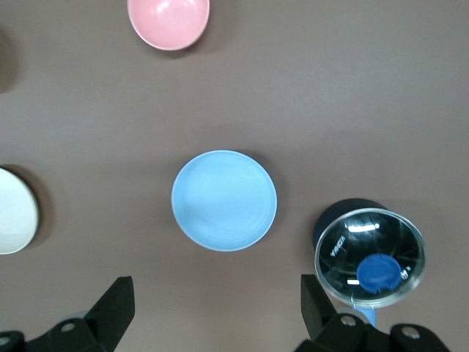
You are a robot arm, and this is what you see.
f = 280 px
Prompt: hand lined up w/ the blue plate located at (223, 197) to within 15 mm?
A) Yes B) No
Response: B) No

